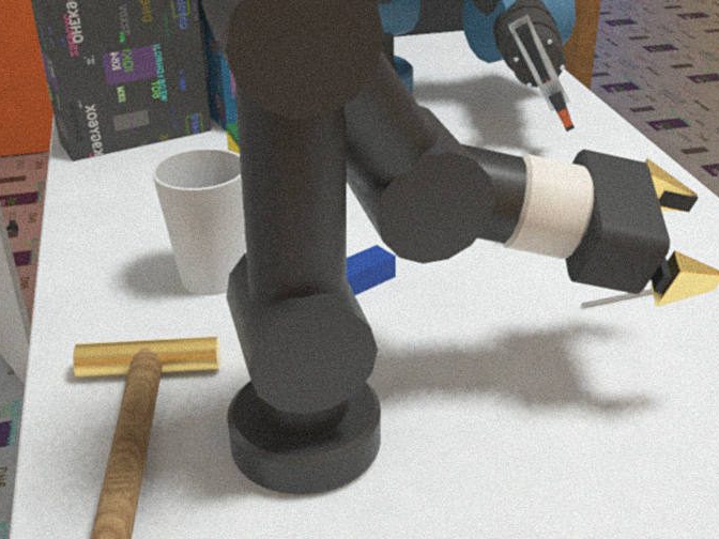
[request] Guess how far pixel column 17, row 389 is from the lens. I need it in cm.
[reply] 213.9
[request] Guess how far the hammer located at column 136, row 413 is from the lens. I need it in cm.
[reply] 66.7
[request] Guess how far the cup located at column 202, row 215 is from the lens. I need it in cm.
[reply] 78.4
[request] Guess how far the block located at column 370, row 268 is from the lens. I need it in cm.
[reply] 83.2
